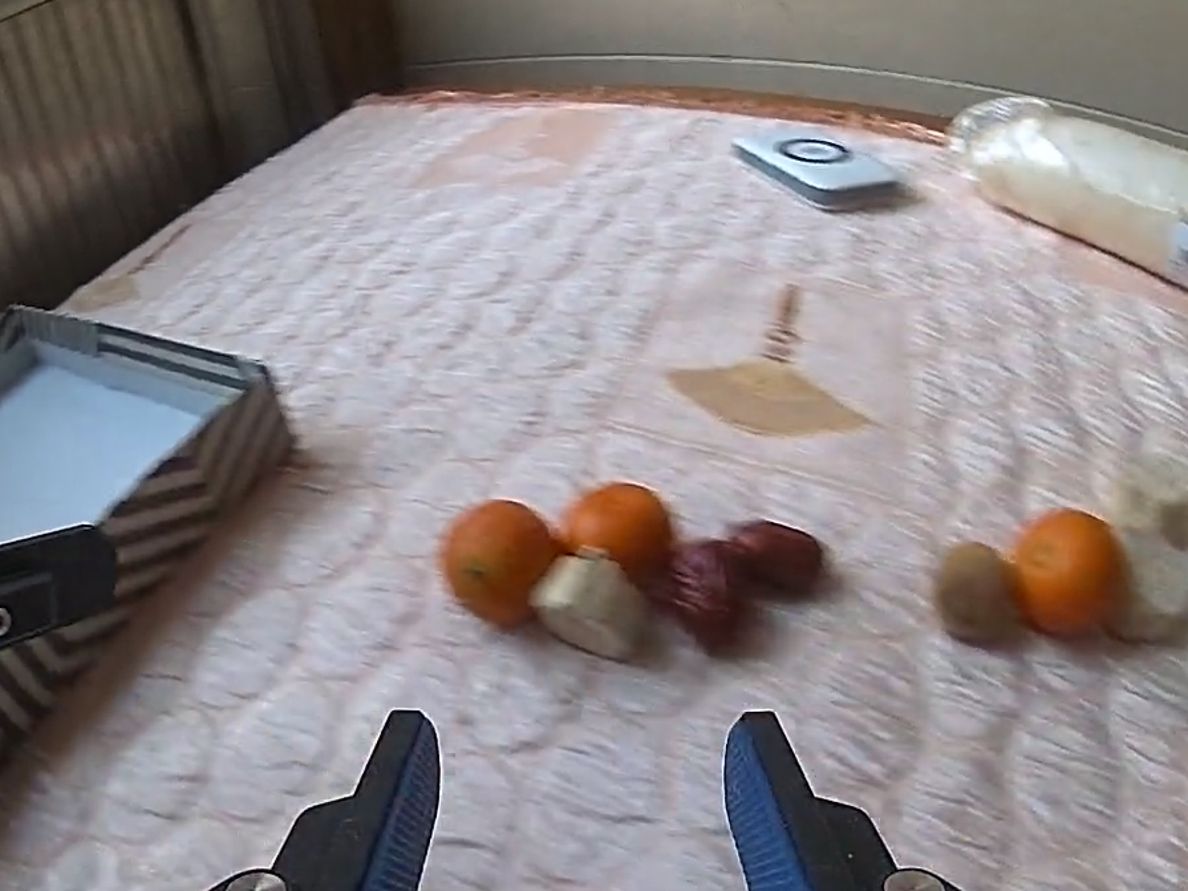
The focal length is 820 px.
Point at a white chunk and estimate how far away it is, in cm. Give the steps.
Position in the image: (587, 602)
Opposite edges: (541, 577), (644, 628)
Size in the image = √((644 − 541)² + (628 − 577)²) = 115 px
Actual size ≈ 2.9 cm
Depth = focal length × actual size ÷ size in the image = 820 × 2.9 ÷ 115 = 20.7 cm
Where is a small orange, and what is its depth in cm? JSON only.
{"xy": [1066, 559], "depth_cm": 18.5}
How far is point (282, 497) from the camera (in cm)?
27.1
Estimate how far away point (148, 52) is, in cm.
54.6
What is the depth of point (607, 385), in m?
0.30
